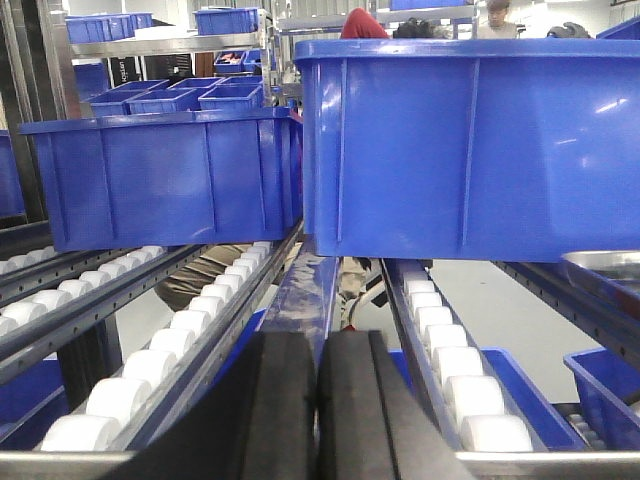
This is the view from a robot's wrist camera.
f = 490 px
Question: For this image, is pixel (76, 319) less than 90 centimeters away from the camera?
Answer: yes

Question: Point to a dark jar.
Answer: I don't see the dark jar anywhere in the frame.

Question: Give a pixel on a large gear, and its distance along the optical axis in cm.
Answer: No large gear in view, so I can't say.

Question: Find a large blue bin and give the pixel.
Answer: (470, 149)

